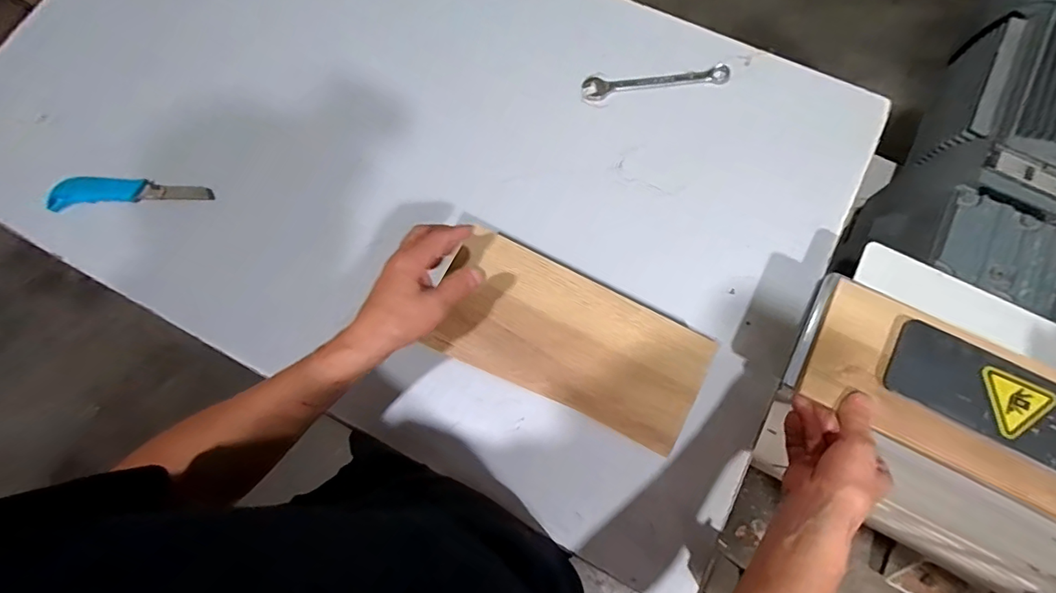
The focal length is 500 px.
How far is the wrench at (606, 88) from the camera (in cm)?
68.1
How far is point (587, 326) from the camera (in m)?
0.53
